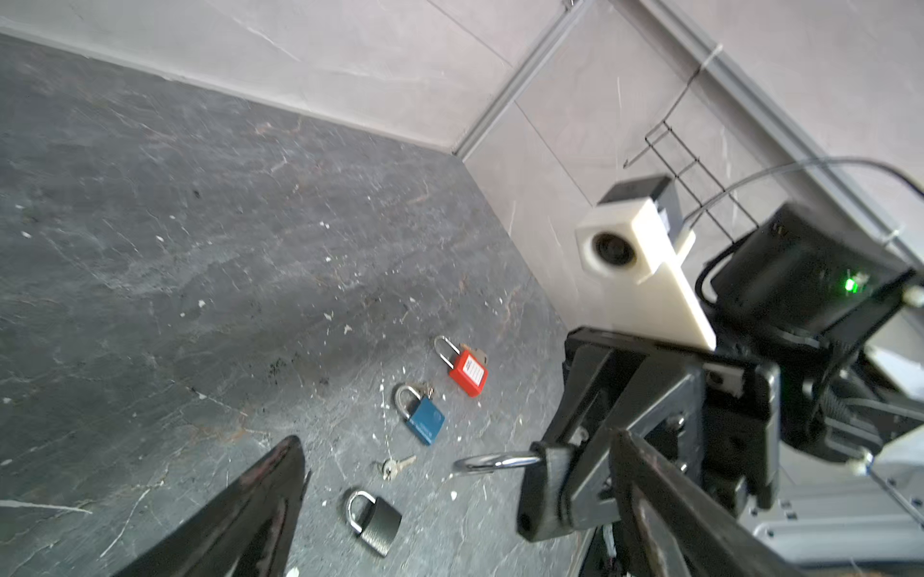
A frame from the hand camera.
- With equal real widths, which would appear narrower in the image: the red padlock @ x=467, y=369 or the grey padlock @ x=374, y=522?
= the red padlock
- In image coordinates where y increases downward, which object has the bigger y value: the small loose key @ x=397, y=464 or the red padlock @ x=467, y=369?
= the small loose key
